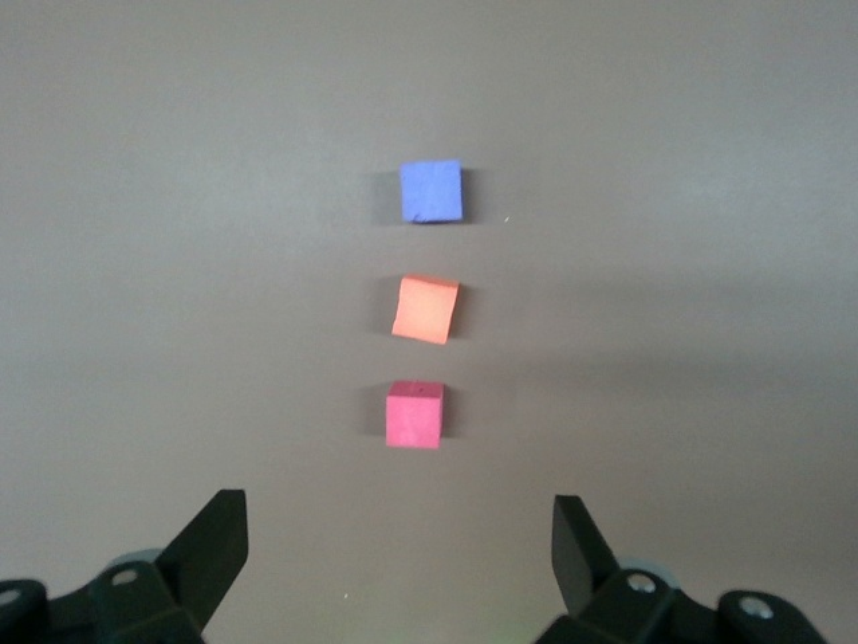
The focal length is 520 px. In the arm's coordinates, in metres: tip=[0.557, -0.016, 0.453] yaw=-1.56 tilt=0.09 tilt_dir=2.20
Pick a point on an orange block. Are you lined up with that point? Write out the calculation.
Orange block: at (426, 298)
Spot straight below the gripper: (452, 327)
Offset right in the image ~ -0.025 m
Offset up in the image ~ 0.039 m
Image right, in the arm's axes = (cos(yaw), sin(yaw)) = (cos(-1.56), sin(-1.56)) = (0.011, -1.000)
Image up, in the arm's axes = (-sin(yaw), cos(yaw)) = (1.000, 0.011)
Move = offset right * image right + offset up * image up = -0.025 * (0.011, -1.000) + 0.039 * (1.000, 0.011) = (0.039, 0.025) m
Goal = tip + move = (0.557, -0.016) + (0.039, 0.025) = (0.596, 0.009) m
Distance to move = sqrt(0.039**2 + 0.025**2) = 0.046 m
Lined up (within 0.02 m)? 0.046 >= 0.02, so no
